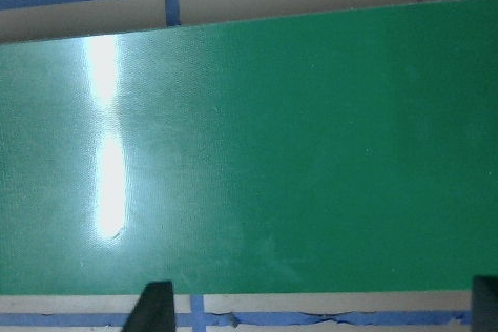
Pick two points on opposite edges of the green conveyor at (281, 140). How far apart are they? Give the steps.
Real size ≈ 14.8 cm
Edge pixels: (278, 18), (285, 291)
Size in the image = √((285 - 278)² + (291 - 18)²) = 273 px
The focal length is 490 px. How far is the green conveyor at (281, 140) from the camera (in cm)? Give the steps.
Depth = focal length × real size / size in the image = 490 × 14.8 / 273 = 26.6 cm
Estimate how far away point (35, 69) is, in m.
0.281
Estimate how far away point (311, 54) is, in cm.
25.9
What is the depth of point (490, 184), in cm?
24.9
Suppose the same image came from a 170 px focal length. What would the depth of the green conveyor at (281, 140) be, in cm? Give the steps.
Depth = focal length × real size / size in the image = 170 × 14.8 / 273 = 9.2 cm
